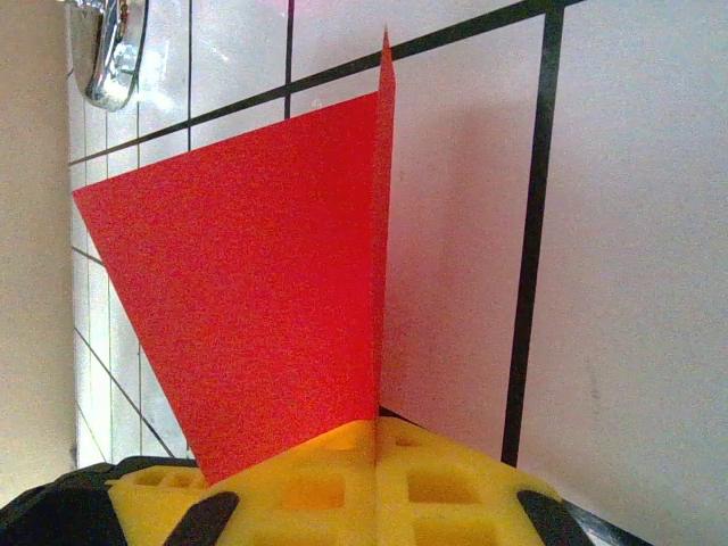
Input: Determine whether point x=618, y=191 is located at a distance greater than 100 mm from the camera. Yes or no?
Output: no
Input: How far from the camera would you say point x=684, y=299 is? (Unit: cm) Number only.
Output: 7.3
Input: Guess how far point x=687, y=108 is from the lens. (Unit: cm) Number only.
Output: 7.1
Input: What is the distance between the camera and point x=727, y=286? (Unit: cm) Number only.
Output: 6.9
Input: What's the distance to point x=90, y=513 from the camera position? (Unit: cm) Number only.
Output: 15.0
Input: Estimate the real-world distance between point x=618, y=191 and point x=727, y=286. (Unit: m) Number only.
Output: 0.023
